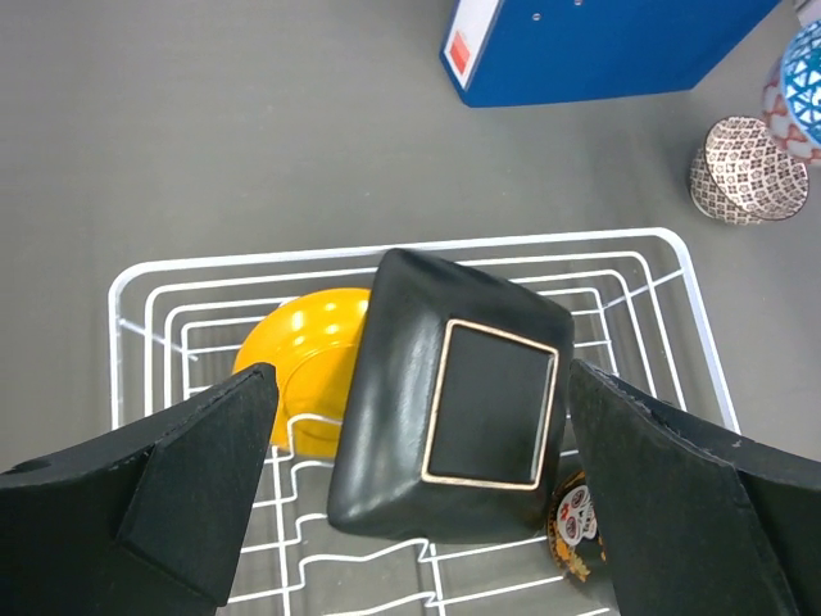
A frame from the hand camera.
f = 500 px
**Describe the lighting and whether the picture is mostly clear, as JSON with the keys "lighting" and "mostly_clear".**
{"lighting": "bright and even", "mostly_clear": true}

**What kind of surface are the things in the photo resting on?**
They are on a plain grey surface.

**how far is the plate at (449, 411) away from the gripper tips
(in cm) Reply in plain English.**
The fingertips are 17.8 cm from the plate at (449, 411).

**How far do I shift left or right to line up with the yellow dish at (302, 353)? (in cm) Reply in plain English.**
For the yellow dish at (302, 353): 7.6 cm to the left.

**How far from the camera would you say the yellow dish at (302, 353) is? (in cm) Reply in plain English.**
Estimated at 32.4 cm.

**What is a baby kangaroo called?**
A joey

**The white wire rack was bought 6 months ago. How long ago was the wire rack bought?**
6 months ago

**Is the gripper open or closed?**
It is open.

